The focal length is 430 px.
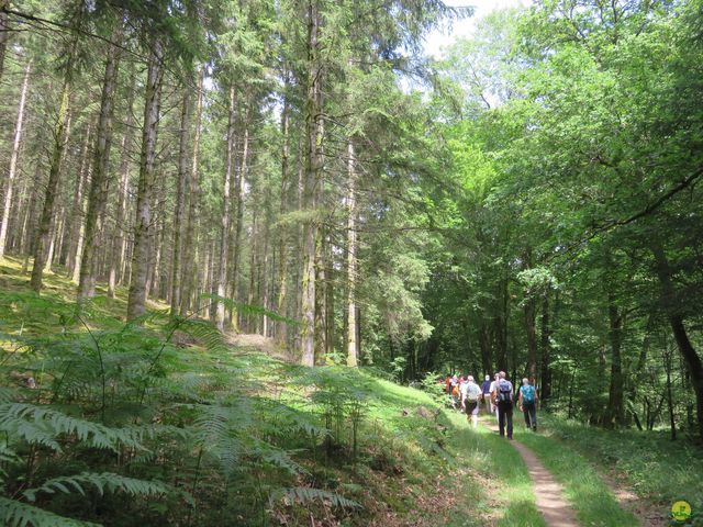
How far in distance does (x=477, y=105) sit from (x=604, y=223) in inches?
767

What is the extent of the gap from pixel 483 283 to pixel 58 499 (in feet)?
84.6

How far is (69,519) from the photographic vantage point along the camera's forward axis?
6.41 ft

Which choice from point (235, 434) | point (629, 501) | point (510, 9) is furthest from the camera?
point (510, 9)

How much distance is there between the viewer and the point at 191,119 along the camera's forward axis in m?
21.4

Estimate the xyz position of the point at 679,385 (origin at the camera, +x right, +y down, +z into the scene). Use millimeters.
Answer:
(13735, 5131, 18188)

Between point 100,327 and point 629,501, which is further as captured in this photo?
point 629,501

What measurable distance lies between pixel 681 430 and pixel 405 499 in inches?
524

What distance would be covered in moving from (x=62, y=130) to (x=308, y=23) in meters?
7.35

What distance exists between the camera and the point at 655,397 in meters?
23.8

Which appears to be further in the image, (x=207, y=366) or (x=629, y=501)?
(x=629, y=501)

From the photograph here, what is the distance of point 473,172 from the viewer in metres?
23.1

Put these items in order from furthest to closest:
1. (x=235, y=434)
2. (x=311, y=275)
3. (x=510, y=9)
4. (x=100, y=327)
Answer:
(x=510, y=9), (x=311, y=275), (x=100, y=327), (x=235, y=434)

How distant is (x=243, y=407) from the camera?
12.0 ft

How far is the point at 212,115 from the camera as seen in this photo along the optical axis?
2048cm

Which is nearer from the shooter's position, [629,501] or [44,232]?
[629,501]

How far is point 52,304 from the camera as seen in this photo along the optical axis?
12.1 ft

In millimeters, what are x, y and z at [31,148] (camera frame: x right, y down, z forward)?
(-18967, -6800, 25719)

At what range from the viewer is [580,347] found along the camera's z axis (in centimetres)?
1950

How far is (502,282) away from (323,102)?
16705mm

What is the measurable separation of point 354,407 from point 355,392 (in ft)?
3.59

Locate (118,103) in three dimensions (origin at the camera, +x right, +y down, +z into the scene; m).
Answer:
(-9.53, -6.53, 17.73)

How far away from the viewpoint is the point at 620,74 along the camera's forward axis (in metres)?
13.5
